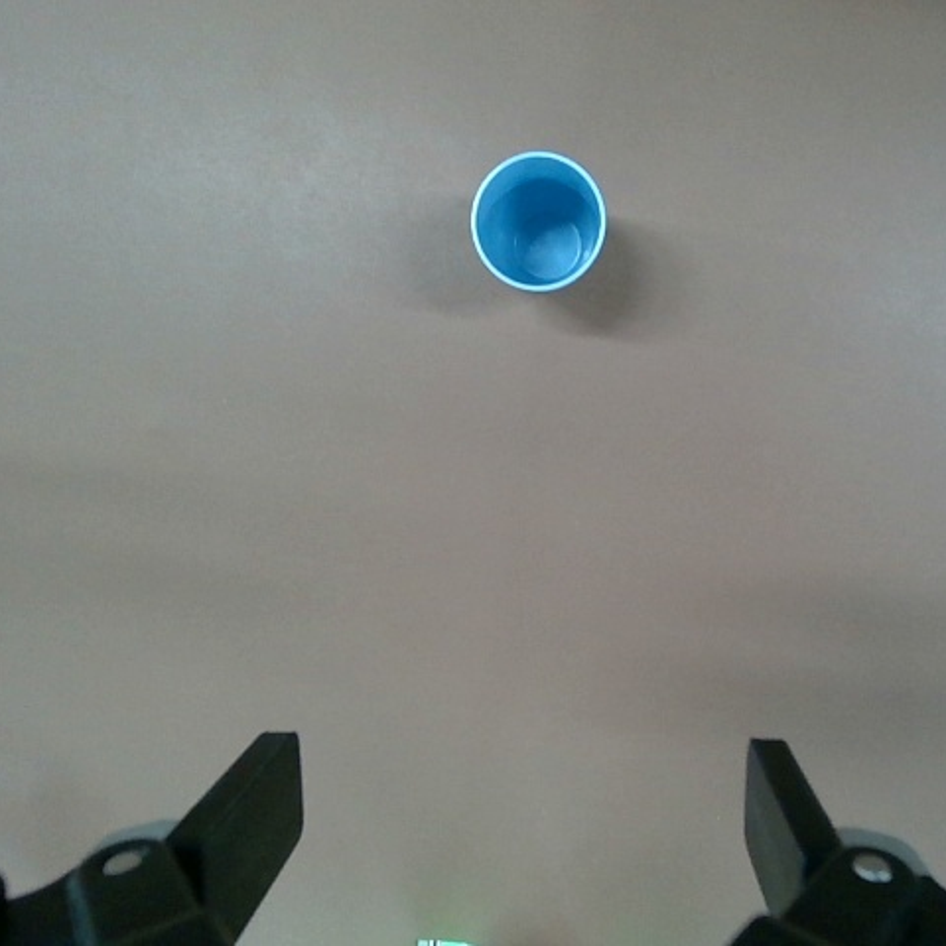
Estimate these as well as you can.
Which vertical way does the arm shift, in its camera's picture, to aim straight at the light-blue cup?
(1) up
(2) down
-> 1
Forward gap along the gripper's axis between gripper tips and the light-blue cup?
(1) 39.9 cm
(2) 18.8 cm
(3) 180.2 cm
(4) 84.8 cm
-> 1
